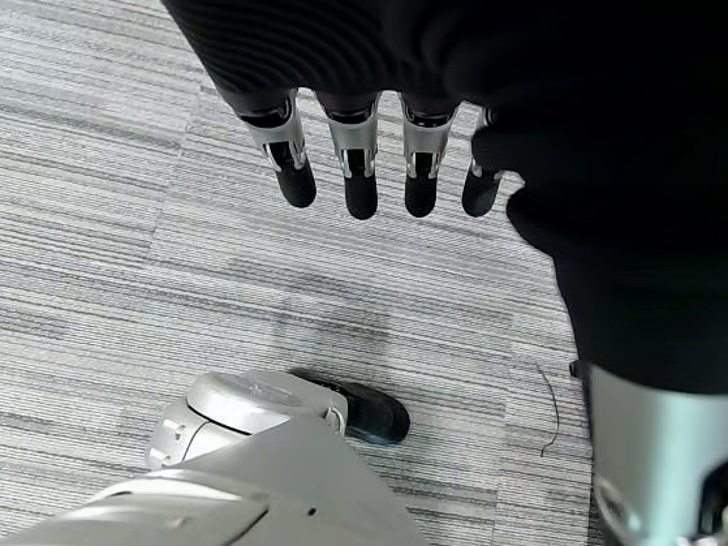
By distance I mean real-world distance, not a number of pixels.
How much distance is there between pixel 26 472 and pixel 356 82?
656 mm

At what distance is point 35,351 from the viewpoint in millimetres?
536

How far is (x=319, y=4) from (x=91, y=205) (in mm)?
622

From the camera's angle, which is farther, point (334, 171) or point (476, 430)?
point (334, 171)

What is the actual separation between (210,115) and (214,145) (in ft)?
0.151

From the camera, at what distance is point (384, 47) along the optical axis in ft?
0.253

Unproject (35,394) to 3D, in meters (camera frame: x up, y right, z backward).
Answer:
(-0.153, -0.411, -0.527)

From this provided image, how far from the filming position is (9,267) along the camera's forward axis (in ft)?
1.813

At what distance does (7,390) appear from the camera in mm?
526

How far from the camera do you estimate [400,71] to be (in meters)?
0.084

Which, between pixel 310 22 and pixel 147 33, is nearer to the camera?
pixel 310 22

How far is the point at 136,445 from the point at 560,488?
566 millimetres

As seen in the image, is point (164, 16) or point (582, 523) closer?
point (582, 523)

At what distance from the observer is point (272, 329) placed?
0.560 meters

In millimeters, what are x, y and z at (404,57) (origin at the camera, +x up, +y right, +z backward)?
(34, 6, -66)

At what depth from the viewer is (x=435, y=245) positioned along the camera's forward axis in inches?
23.77

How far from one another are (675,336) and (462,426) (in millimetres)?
545

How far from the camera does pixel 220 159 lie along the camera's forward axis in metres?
0.602

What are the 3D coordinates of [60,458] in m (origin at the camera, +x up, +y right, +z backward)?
(-0.231, -0.376, -0.515)

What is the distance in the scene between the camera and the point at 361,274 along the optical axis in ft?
1.921

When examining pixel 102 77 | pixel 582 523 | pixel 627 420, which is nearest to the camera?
pixel 627 420

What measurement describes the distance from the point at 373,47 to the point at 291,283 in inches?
20.11

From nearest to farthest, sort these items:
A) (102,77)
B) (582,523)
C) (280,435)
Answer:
(280,435) → (582,523) → (102,77)
